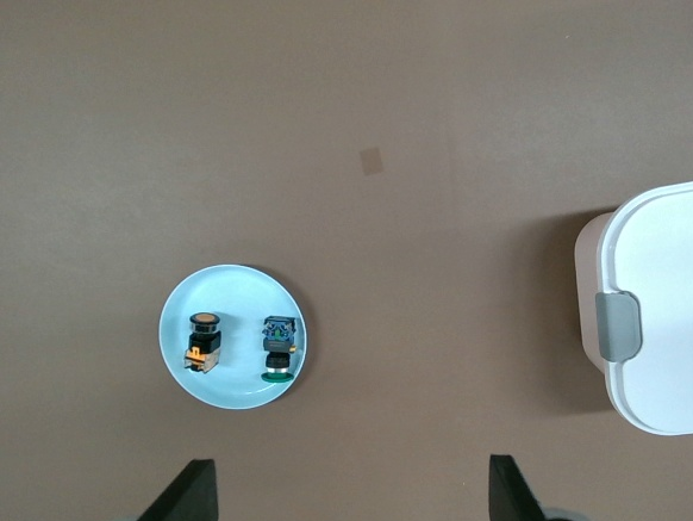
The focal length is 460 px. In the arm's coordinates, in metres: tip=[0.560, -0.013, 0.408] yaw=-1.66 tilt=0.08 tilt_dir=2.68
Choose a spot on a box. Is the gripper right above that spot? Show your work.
Box: pixel (691, 310)
Spot straight below the gripper: (386, 285)
Offset right in the image ≈ 0.282 m
Offset up in the image ≈ -0.004 m
Image right, in the arm's axes = (cos(yaw), sin(yaw)) = (cos(-1.66), sin(-1.66)) = (-0.089, -0.996)
Image up, in the arm's axes = (-sin(yaw), cos(yaw)) = (0.996, -0.089)
Move = offset right × image right + offset up × image up = 0.282 × (-0.089, -0.996) + (-0.004) × (0.996, -0.089) = (-0.029, -0.281) m
Goal = tip + move = (0.560, -0.013) + (-0.029, -0.281) = (0.531, -0.294) m
Distance to move = √((-0.029)² + (-0.281)²) = 0.282 m
Lined up (within 0.02 m)? 0.282 ≥ 0.02, so no
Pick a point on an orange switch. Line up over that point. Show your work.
Orange switch: pixel (201, 341)
Spot straight below the gripper: (386, 285)
Offset right in the image ≈ -0.222 m
Offset up in the image ≈ -0.057 m
Image right, in the arm's axes = (cos(yaw), sin(yaw)) = (cos(-1.66), sin(-1.66)) = (-0.089, -0.996)
Image up, in the arm's axes = (-sin(yaw), cos(yaw)) = (0.996, -0.089)
Move = offset right × image right + offset up × image up = -0.222 × (-0.089, -0.996) + (-0.057) × (0.996, -0.089) = (-0.037, 0.226) m
Goal = tip + move = (0.560, -0.013) + (-0.037, 0.226) = (0.523, 0.213) m
Distance to move = √((-0.037)² + 0.226²) = 0.229 m
Lined up already (within 0.02 m)? 0.229 ≥ 0.02, so no
